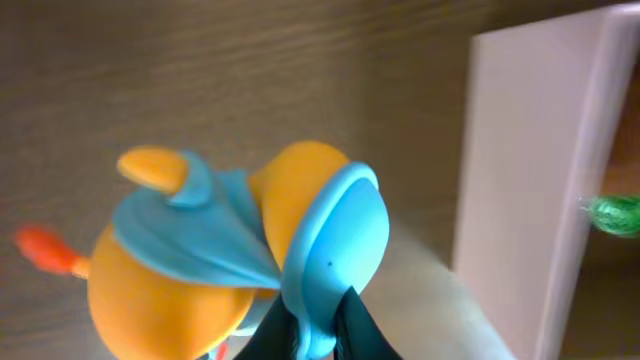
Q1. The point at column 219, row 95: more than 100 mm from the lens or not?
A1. yes

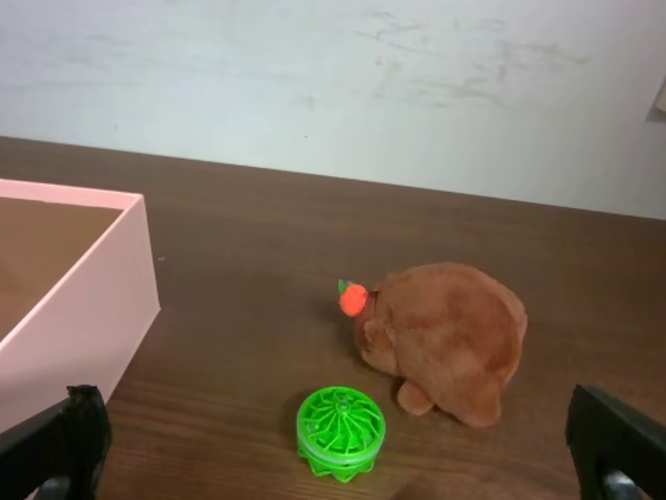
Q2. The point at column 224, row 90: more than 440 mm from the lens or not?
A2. yes

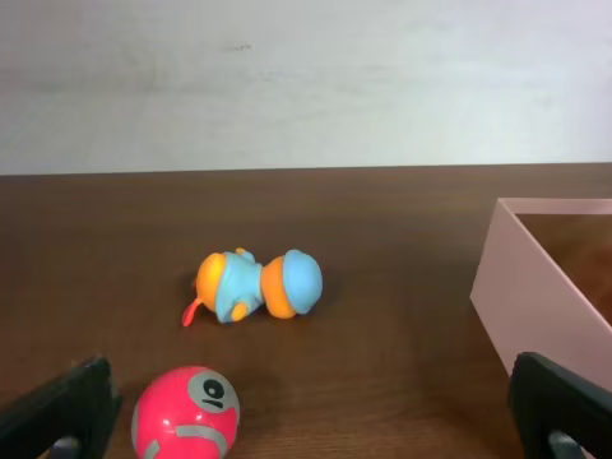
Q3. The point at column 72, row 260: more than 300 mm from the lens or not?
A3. yes

